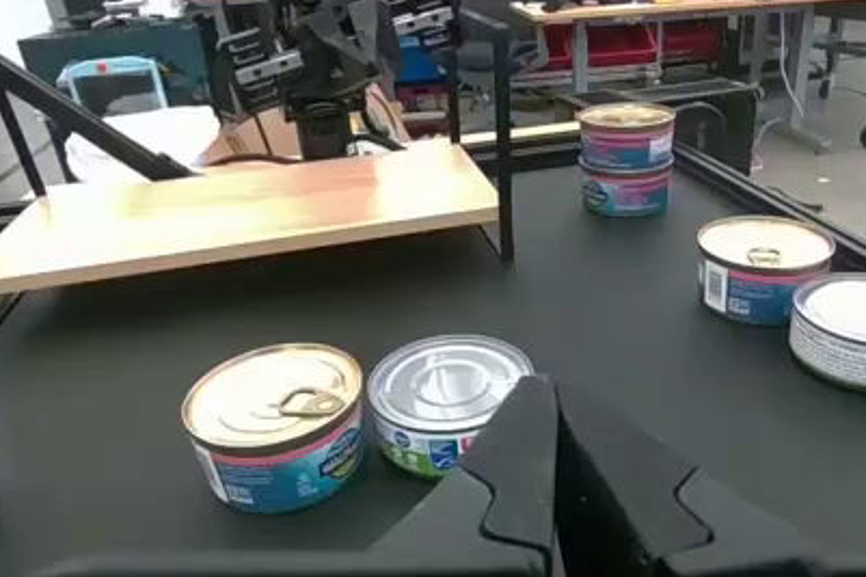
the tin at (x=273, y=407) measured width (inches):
3.1
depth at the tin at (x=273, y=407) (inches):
13.1
